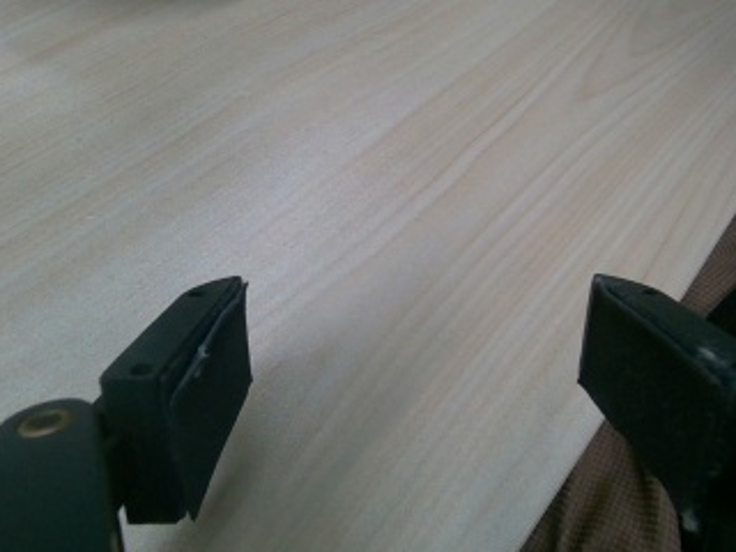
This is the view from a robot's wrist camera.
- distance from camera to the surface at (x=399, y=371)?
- Around 13.6cm.
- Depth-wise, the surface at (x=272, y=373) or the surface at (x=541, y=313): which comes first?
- The surface at (x=272, y=373).
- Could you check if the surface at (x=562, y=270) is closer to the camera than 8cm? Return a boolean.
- False
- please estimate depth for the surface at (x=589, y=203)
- Around 17.3cm.
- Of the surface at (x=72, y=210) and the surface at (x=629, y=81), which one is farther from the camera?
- The surface at (x=629, y=81).
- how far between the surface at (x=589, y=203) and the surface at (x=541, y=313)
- Around 4.8cm.
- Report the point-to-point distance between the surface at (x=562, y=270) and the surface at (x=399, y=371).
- Around 6.5cm.
